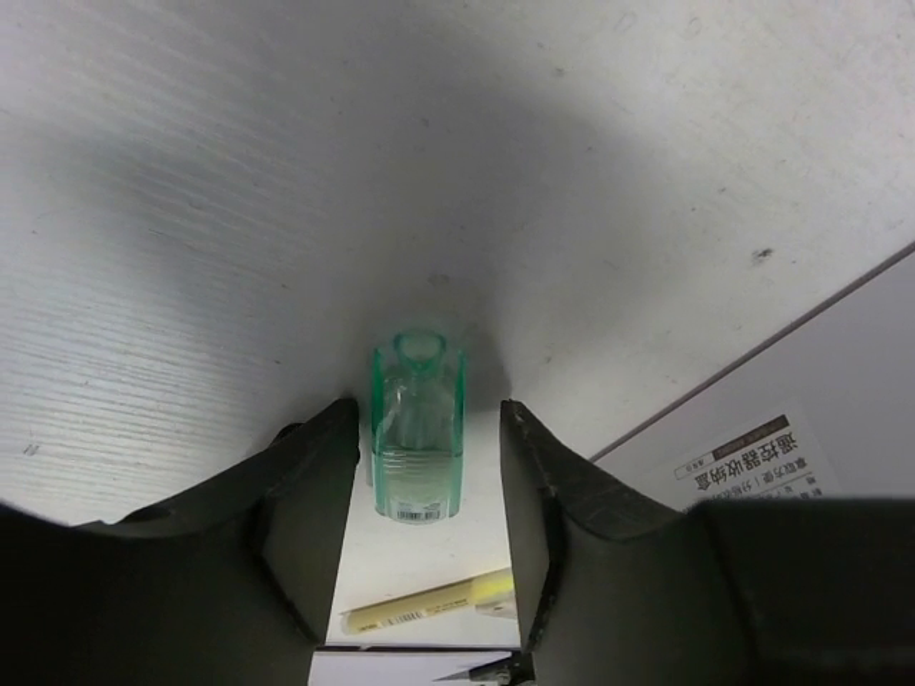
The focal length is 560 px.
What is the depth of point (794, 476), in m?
0.13
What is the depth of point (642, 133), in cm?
9.4
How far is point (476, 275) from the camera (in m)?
0.12
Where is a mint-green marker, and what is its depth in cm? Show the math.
Location: (418, 429)
Opposite edges: (371, 426), (463, 428)
Span in the image = sqrt((463 - 371)**2 + (428 - 426)**2) = 92 px
Actual span ~ 2.3 cm
Distance from the camera = focal length * actual span / span in the image = 560 * 2.3 / 92 = 14.0 cm
